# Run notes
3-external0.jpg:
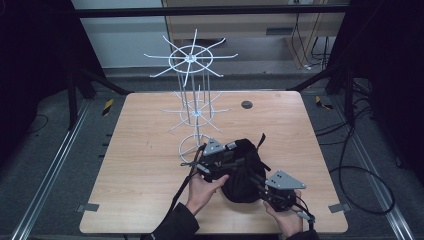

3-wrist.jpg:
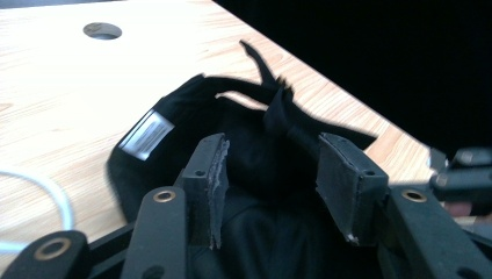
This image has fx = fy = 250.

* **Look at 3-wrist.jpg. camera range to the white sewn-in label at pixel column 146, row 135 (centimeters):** 17.0
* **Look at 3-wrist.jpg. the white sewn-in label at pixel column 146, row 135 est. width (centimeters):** 1.8
